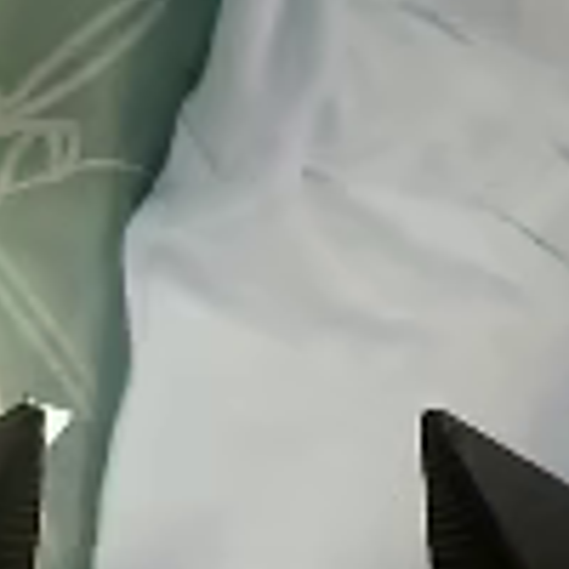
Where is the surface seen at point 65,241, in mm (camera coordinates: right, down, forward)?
(-34, -7, 215)

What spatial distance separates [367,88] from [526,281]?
84mm

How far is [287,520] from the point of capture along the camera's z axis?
1.009ft

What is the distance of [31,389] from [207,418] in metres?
0.045

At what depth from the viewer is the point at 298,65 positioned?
22.4cm

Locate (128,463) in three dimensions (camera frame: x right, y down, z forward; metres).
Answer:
(-0.030, 0.034, 0.259)

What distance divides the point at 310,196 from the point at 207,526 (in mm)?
82

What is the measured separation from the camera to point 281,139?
232 mm

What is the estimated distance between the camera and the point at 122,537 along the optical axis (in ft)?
0.895

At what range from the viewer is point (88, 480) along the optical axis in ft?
0.838

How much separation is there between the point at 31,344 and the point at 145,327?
22 mm

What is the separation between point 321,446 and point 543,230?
67 millimetres

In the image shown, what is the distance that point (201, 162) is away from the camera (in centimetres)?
22.2

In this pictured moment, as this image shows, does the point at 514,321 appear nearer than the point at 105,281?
No

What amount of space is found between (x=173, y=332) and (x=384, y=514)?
0.360 feet

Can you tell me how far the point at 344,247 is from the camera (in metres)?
0.259

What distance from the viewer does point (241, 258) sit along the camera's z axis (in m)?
0.243

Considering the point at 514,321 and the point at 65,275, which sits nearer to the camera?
the point at 65,275

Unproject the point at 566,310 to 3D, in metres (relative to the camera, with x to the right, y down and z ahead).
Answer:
(0.066, 0.006, 0.324)

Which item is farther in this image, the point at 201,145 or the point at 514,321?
the point at 514,321

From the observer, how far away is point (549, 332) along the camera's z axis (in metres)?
0.326
